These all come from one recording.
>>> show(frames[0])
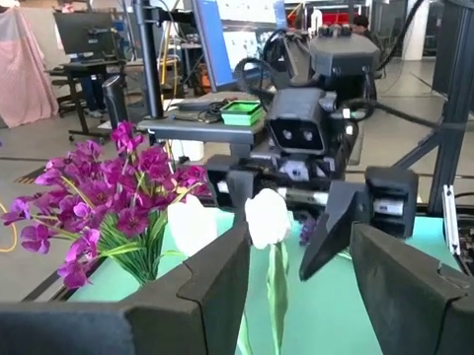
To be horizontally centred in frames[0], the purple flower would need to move right.
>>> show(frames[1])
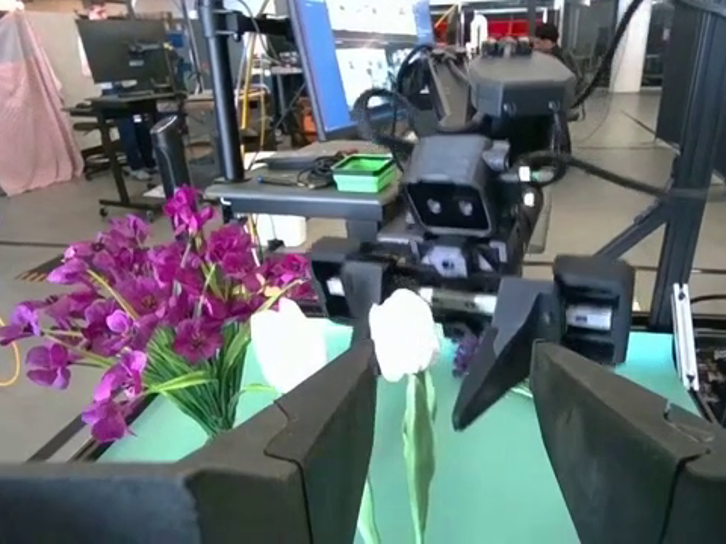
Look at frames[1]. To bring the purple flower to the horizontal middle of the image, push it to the right.
